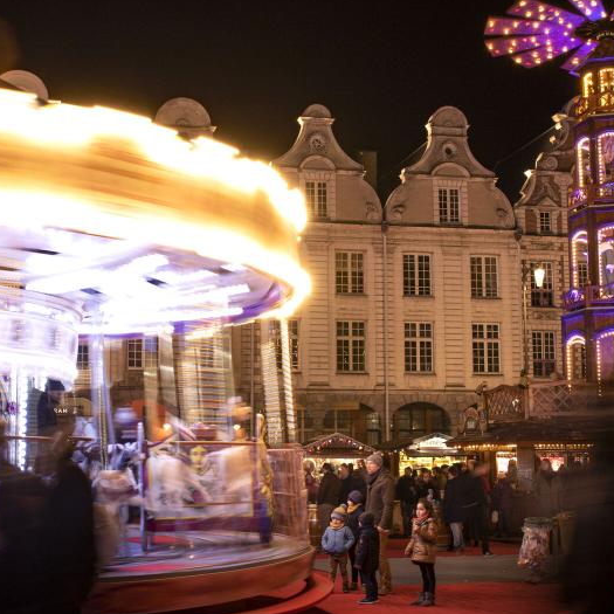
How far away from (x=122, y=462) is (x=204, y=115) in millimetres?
29140

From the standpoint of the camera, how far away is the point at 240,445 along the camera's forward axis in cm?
1143

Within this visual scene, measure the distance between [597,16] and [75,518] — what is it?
113ft

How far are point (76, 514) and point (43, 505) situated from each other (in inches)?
9.1

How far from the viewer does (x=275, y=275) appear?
10685 mm

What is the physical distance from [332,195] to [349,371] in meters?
7.08

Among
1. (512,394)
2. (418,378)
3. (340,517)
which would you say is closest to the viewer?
(340,517)

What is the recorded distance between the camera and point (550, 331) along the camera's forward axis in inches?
1729

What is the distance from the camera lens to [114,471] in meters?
10.9

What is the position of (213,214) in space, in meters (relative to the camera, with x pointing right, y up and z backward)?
(-0.84, 0.83, -9.40)

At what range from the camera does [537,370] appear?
43.4 metres

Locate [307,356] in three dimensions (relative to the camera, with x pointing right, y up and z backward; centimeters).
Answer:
(0, -195, -4134)

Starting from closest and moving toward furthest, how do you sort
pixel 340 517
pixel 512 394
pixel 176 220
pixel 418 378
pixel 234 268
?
pixel 176 220 → pixel 234 268 → pixel 340 517 → pixel 512 394 → pixel 418 378

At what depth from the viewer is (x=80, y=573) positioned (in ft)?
20.0

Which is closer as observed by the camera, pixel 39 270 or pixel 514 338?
pixel 39 270

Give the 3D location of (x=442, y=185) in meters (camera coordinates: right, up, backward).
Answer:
(5.61, 5.03, -43.32)

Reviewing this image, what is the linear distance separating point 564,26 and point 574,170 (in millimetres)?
5091

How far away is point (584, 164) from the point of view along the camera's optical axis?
3740 centimetres

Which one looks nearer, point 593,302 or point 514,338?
point 593,302

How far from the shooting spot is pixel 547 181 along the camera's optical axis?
44.7 meters

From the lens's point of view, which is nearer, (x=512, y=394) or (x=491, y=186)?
(x=512, y=394)

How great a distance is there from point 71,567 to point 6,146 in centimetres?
358

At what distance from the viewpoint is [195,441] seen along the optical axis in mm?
11240
